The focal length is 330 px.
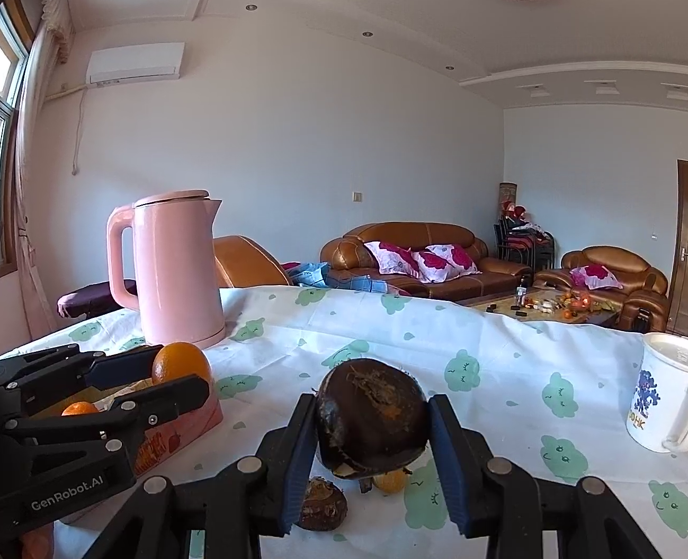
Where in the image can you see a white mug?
(670, 390)

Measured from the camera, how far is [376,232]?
9.651 feet

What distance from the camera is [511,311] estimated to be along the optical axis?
161.7 centimetres

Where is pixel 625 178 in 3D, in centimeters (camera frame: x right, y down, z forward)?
(331.5, -137.1, 269.3)

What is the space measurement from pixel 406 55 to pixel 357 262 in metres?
2.49

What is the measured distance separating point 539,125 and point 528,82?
82.6 cm

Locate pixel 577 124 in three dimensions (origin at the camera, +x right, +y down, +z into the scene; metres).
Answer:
(2.967, -2.183, 3.109)

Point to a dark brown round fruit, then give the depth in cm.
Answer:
[372, 414], 9.8 cm

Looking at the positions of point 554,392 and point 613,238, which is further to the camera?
point 613,238

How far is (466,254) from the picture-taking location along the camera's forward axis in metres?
3.13

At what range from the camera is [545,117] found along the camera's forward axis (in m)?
3.49

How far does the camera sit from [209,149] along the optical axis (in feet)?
7.52

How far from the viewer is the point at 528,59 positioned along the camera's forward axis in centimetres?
258.7

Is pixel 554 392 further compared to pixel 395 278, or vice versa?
pixel 395 278

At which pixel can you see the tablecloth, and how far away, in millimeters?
(500, 378), 332 millimeters

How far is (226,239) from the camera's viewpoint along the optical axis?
5.157ft

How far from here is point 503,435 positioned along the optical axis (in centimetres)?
23.7

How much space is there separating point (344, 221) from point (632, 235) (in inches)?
133.09

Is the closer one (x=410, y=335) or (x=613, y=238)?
(x=410, y=335)

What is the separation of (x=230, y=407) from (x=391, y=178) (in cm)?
321.9
